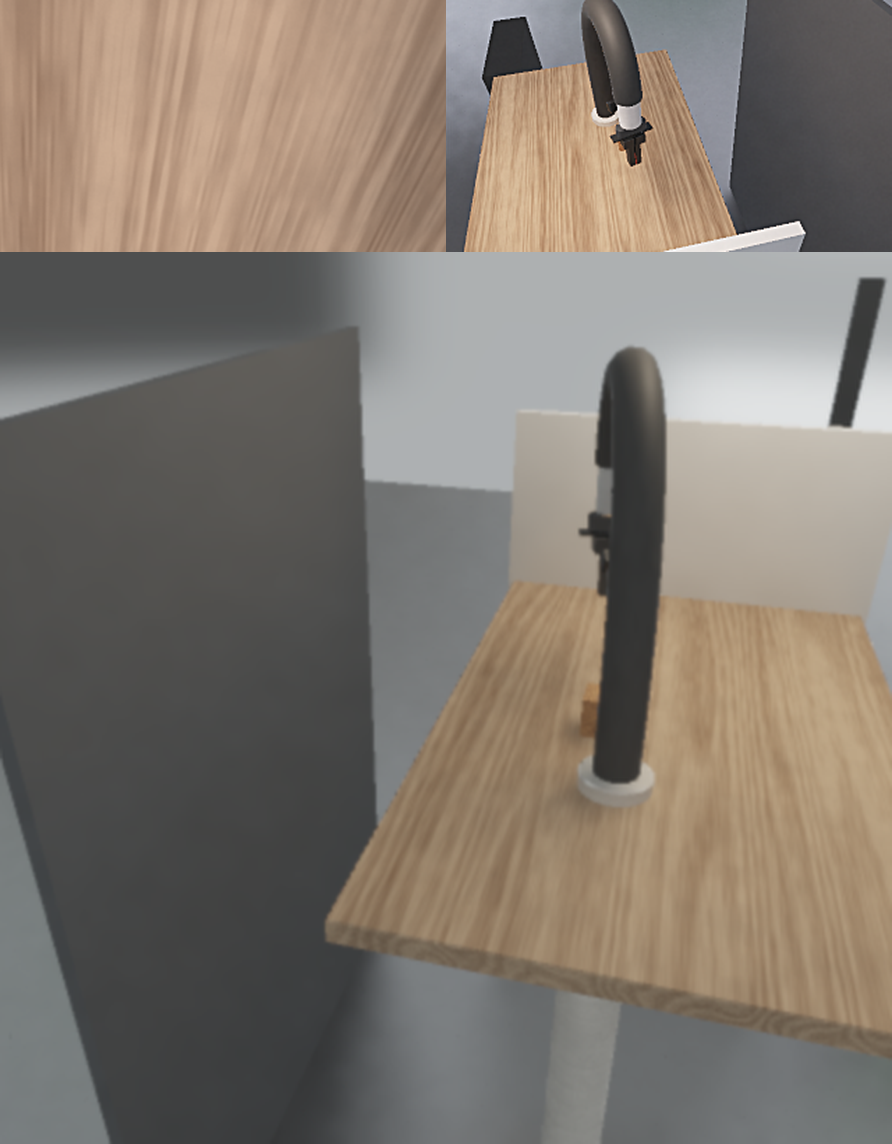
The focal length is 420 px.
Estimate depth: the spot at (135,182).
(1) 0.132 meters
(2) 0.471 meters
(3) 0.070 meters
(4) 0.250 meters
-> 4
What's the depth to the spot at (263,55)?
(1) 0.202 meters
(2) 0.107 meters
(3) 0.384 meters
-> 1
Relative to the camera, is the spot at (334,14) nearer than the spot at (204,144)?
(1) No
(2) Yes
-> 2
how far apart the spot at (204,144) and the spot at (258,250)
(1) 0.046 meters
(2) 0.074 meters
-> 2
Guess how far the spot at (258,250) is from the lens.
(1) 0.558 meters
(2) 0.372 meters
(3) 0.837 meters
(4) 0.249 meters
-> 4
